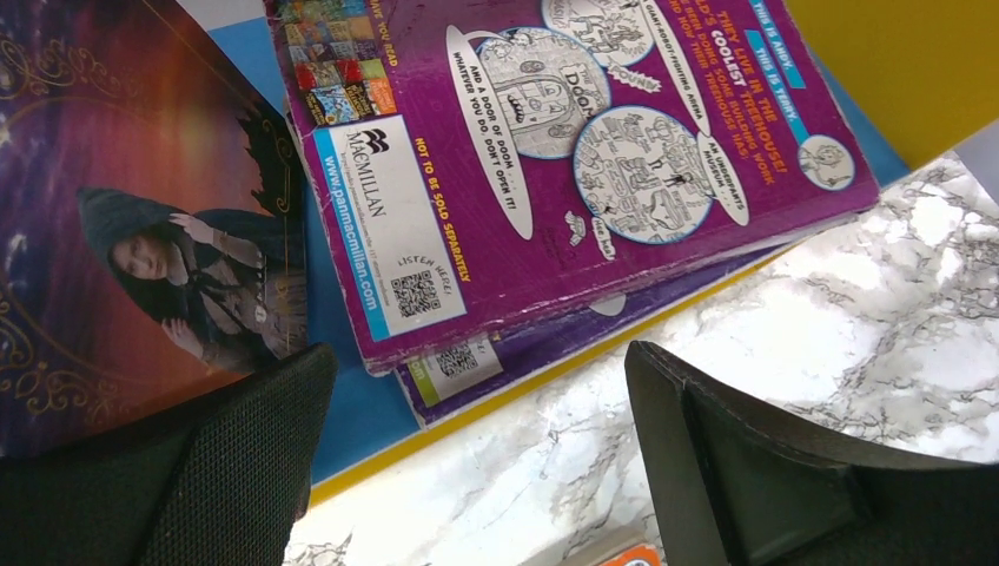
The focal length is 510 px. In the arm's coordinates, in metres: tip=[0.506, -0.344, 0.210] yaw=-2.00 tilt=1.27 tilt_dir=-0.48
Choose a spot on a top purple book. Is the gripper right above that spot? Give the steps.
Top purple book: at (567, 147)
Where the gripper would land: (472, 371)
Error right in the image ~ 0.029 m
Error up in the image ~ 0.069 m
Image right, in the arm's axes = (cos(yaw), sin(yaw)) = (cos(-2.00), sin(-2.00)) = (-0.416, -0.909)
Image up, in the arm's axes = (-sin(yaw), cos(yaw)) = (0.909, -0.416)
Move = error right * image right + error up * image up = 0.029 * (-0.416, -0.909) + 0.069 * (0.909, -0.416) = (0.051, -0.055) m
Goal = tip + move = (0.506, -0.344) + (0.051, -0.055) = (0.557, -0.399) m
Distance to move = sqrt(0.051**2 + (-0.055)**2) = 0.075 m
Lined up (within 0.02 m)? 0.075 >= 0.02, so no
